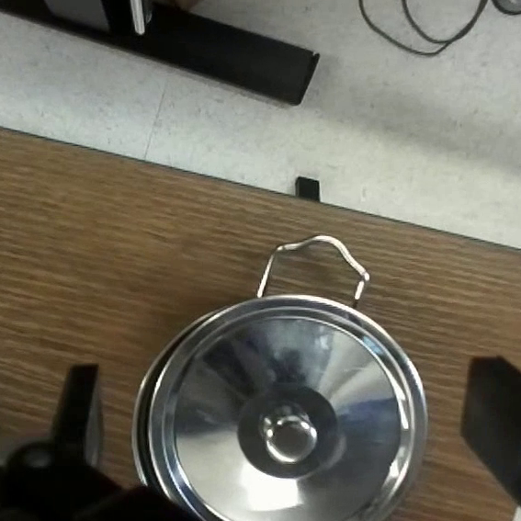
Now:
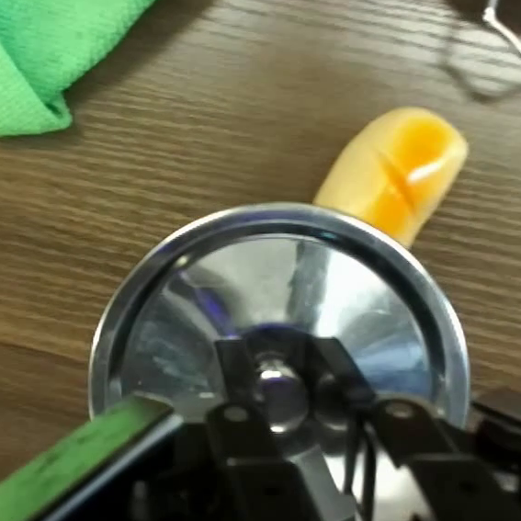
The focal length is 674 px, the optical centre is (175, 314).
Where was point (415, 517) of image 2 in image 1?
on the gripper
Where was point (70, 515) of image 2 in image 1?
on the gripper
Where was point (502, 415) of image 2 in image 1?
on the gripper
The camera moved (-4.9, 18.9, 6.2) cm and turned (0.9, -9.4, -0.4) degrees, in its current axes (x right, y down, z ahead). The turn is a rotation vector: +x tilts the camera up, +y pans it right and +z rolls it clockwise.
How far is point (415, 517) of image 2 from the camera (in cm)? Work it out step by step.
Match in image 1: it moves with the camera, so can't triangulate
Depth ≈ 10.0 cm
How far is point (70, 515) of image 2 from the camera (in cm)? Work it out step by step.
Match in image 1: it moves with the camera, so can't triangulate
Depth ≈ 10.1 cm
